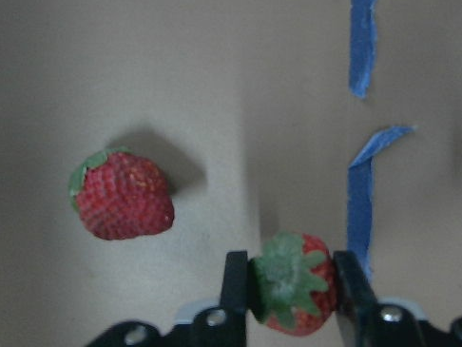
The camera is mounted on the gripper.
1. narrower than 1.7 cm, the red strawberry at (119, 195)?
No
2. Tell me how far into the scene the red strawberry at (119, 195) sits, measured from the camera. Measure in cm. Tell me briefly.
Looks like 14.5 cm.
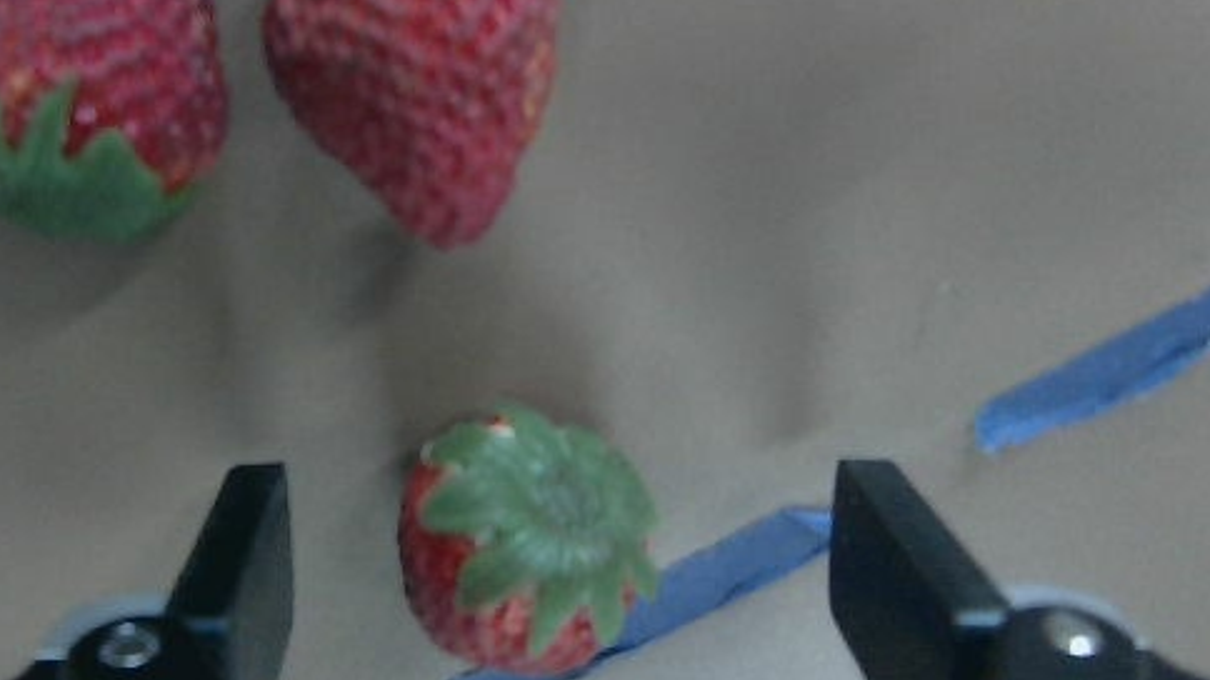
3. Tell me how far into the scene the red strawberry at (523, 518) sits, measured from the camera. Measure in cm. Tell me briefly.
Looks like 13.4 cm.
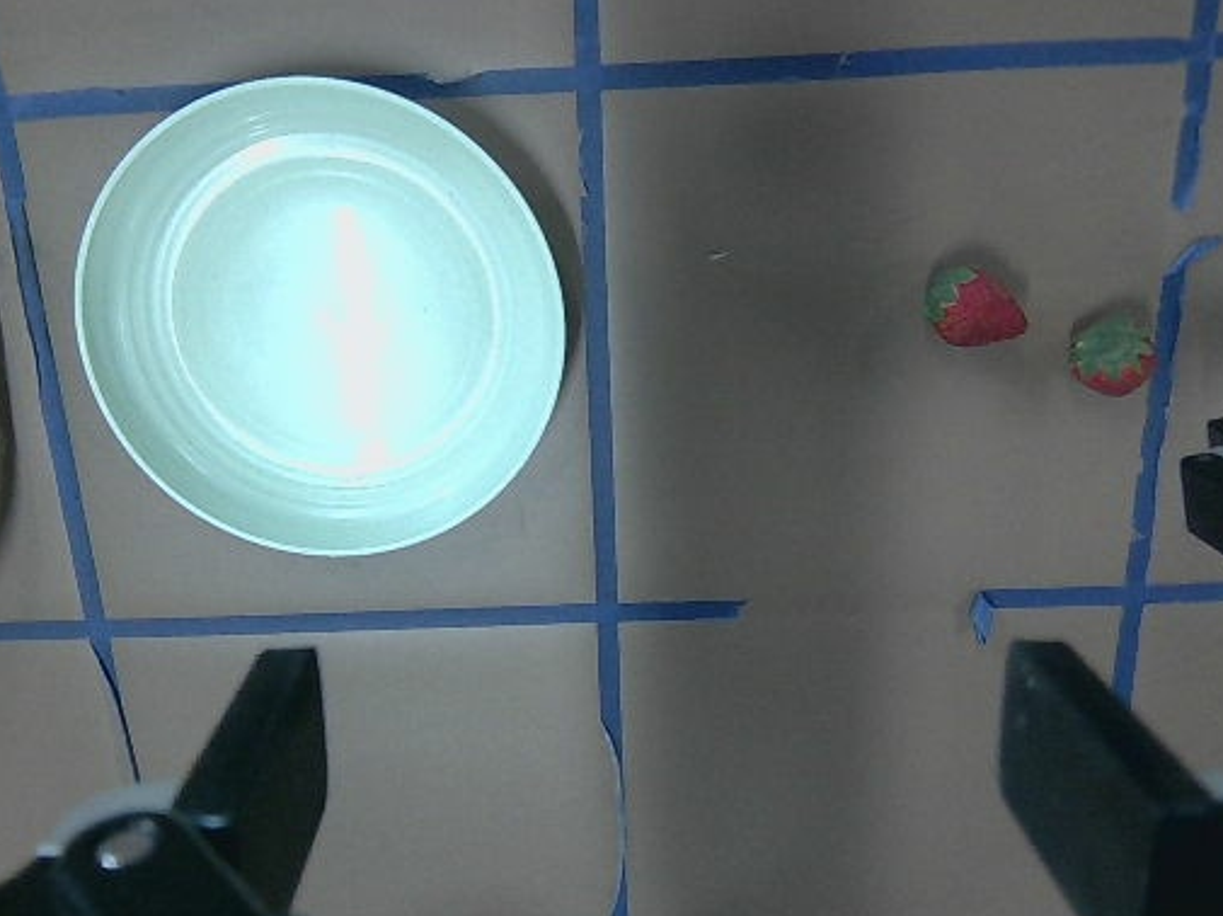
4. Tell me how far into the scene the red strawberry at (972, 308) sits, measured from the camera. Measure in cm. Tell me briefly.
Looks like 44.3 cm.
